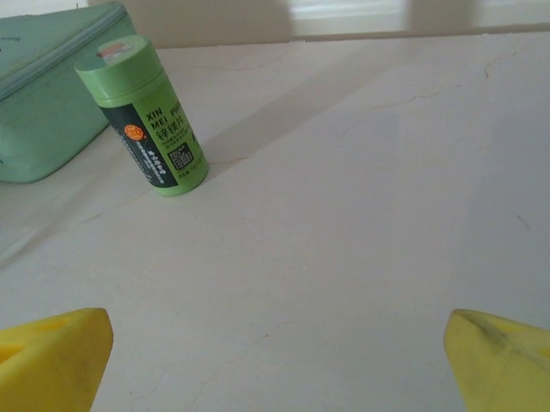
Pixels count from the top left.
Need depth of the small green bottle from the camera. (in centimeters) ~20.2 centimeters
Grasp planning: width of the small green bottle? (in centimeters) ~4.7 centimeters
